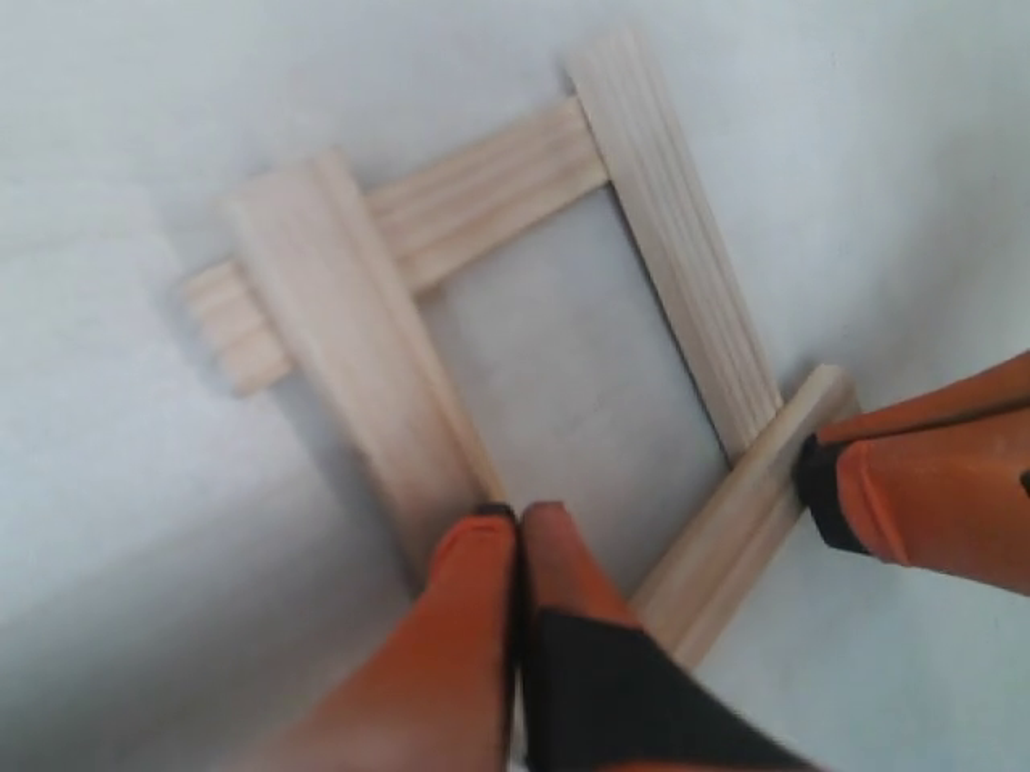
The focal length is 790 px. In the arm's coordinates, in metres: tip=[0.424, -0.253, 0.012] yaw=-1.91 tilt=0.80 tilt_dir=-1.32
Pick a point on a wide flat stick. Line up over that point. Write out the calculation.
Wide flat stick: pixel (346, 322)
Spot straight below the gripper: (448, 542)
Error right in the image ≈ -0.026 m
Error up in the image ≈ 0.035 m
Image right, in the arm's axes = (cos(yaw), sin(yaw)) = (cos(-1.91), sin(-1.91)) = (-0.333, -0.943)
Image up, in the arm's axes = (-sin(yaw), cos(yaw)) = (0.943, -0.333)
Move = error right · image right + error up · image up = -0.026 · (-0.333, -0.943) + 0.035 · (0.943, -0.333) = (0.042, 0.013) m
Goal = tip + move = (0.424, -0.253) + (0.042, 0.013) = (0.466, -0.240) m
Length of the move = √(0.042² + 0.013²) = 0.044 m
Already lined up (within 0.02 m)? 0.044 ≥ 0.02, so no
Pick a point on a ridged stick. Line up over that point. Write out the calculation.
Ridged stick: pixel (469, 184)
Spot straight below the gripper: (448, 542)
Error right in the image ≈ -0.002 m
Error up in the image ≈ 0.060 m
Image right, in the arm's axes = (cos(yaw), sin(yaw)) = (cos(-1.91), sin(-1.91)) = (-0.333, -0.943)
Image up, in the arm's axes = (-sin(yaw), cos(yaw)) = (0.943, -0.333)
Move = error right · image right + error up · image up = -0.002 · (-0.333, -0.943) + 0.060 · (0.943, -0.333) = (0.057, -0.018) m
Goal = tip + move = (0.424, -0.253) + (0.057, -0.018) = (0.481, -0.271) m
Length of the move = √(0.057² + (-0.018)²) = 0.060 m
Already lined up (within 0.02 m)? 0.060 ≥ 0.02, so no
